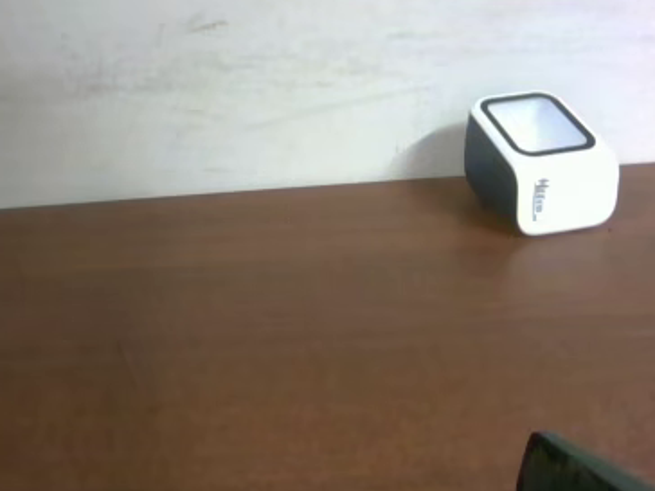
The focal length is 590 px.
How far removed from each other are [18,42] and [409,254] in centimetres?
42.8

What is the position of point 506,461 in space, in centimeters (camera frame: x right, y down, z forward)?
(9.1, 11.2, 31.5)

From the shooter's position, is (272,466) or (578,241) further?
(578,241)

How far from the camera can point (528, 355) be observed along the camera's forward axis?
39.2cm

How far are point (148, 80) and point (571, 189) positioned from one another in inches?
15.78

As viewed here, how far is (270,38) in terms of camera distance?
569mm

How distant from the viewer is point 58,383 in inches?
14.22

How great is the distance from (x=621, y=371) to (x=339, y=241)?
0.775 feet

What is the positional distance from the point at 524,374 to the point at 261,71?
1.231 feet

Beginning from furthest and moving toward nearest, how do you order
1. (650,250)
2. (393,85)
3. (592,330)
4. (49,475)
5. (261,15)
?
1. (393,85)
2. (261,15)
3. (650,250)
4. (592,330)
5. (49,475)

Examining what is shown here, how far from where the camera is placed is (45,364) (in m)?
0.38

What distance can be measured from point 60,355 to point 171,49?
324 millimetres

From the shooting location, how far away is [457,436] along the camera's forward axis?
0.33 meters

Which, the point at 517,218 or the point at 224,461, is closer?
the point at 224,461

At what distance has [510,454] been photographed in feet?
1.05

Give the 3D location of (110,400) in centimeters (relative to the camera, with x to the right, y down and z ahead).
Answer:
(-13.6, 9.7, 34.9)

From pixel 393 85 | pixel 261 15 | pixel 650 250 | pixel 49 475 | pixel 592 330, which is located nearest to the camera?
pixel 49 475

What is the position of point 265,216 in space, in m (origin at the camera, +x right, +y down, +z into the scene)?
(-0.063, -0.028, 0.575)

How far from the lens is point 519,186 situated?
50.7cm

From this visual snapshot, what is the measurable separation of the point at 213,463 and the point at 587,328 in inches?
10.40

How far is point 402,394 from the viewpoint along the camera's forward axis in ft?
1.18

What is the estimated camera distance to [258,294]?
1.491 feet

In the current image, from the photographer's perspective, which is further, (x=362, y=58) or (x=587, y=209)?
(x=362, y=58)
